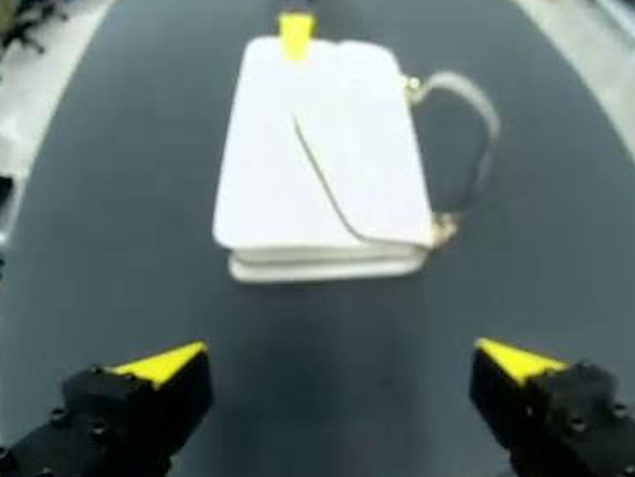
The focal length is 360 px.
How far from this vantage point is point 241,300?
0.250 m

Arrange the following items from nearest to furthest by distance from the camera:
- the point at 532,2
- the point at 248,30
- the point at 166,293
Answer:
the point at 166,293, the point at 248,30, the point at 532,2

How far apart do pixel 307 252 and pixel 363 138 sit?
0.293 ft

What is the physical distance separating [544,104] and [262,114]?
32.9cm

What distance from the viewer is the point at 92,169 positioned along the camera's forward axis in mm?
295

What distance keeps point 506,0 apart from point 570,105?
26.0cm

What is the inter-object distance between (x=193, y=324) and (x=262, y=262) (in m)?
0.070

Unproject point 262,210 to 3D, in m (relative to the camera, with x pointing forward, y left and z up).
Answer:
(0.210, 0.032, 0.016)

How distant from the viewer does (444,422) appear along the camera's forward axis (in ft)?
0.708

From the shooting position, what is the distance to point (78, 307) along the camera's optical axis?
241 mm

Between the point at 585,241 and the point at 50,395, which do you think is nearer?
the point at 50,395

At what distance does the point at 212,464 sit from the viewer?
20.2 cm

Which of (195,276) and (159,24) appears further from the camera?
(159,24)

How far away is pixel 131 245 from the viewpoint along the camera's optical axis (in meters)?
0.265

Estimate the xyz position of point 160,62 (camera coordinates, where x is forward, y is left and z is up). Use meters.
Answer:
(0.358, 0.183, 0.196)

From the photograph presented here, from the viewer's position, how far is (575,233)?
27.7cm

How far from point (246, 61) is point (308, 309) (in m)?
0.199

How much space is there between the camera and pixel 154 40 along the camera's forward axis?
1.241ft

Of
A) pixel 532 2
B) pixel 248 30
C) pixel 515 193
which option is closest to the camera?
pixel 515 193

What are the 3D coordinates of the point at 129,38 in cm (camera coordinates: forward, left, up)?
(38.3, 25.1, 25.5)

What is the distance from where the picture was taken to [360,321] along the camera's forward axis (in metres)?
0.246

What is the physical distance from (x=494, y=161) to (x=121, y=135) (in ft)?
1.177

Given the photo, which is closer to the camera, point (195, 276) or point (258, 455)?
point (258, 455)
